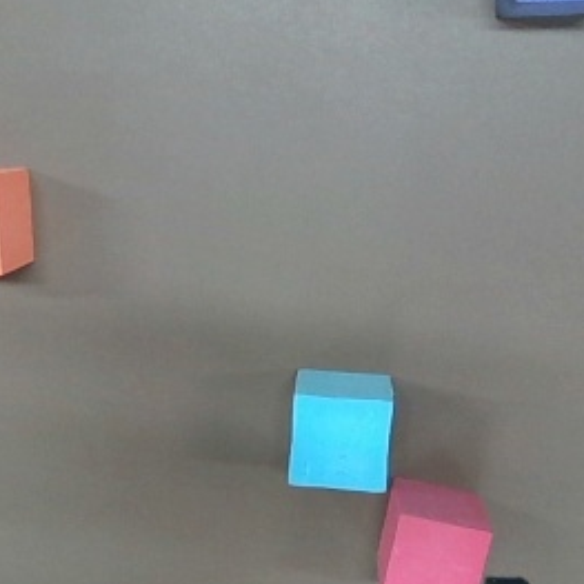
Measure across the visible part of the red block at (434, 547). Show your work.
Actual size ≈ 6.5 cm
Endpoints: (383, 537), (487, 558)
Size in the image = √((487 - 383)² + (558 - 537)²) = 106 px
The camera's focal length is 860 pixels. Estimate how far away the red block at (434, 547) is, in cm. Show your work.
Distance = focal length · actual size / size in the image = 860 · 6.5 / 106 = 52.7 cm
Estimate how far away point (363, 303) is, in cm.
57.0
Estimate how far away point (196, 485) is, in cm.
59.7
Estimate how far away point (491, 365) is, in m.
0.571
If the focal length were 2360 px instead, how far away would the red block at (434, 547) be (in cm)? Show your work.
Distance = focal length · actual size / size in the image = 2360 · 6.5 / 106 = 144.7 cm
